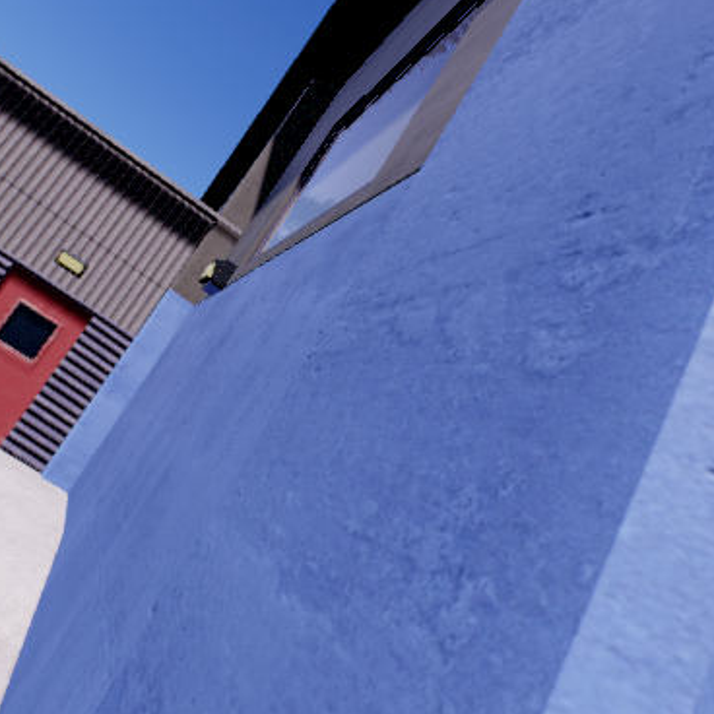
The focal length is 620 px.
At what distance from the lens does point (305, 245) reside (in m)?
4.98

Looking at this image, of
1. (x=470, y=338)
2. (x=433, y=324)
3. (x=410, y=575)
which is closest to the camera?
(x=410, y=575)

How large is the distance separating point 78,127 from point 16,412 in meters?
4.79

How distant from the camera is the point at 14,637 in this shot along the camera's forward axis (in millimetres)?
5012

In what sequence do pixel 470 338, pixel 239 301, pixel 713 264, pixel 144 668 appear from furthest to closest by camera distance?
1. pixel 239 301
2. pixel 144 668
3. pixel 470 338
4. pixel 713 264

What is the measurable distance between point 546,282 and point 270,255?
5.71 m

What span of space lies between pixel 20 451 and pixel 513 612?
10219 mm

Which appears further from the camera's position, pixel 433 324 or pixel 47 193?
pixel 47 193

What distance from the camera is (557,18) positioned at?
1289 millimetres

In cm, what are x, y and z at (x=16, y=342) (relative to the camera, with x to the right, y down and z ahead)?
(-543, -24, 923)

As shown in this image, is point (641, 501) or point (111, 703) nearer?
point (641, 501)

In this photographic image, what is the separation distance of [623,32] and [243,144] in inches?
603

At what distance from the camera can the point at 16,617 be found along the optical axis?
17.1 ft

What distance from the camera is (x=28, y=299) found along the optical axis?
929 cm

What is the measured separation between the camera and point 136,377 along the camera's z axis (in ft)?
31.8

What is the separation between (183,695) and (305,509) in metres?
0.31

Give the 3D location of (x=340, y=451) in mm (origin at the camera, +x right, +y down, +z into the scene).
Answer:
(-31, 135, 941)

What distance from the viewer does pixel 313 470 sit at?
3.22ft

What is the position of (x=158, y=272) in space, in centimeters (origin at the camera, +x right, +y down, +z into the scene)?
(-340, -145, 1008)

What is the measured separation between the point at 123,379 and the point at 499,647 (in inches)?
390

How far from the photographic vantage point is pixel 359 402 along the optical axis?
38.8 inches

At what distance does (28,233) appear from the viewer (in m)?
9.20

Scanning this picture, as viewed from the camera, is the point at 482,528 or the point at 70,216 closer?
the point at 482,528
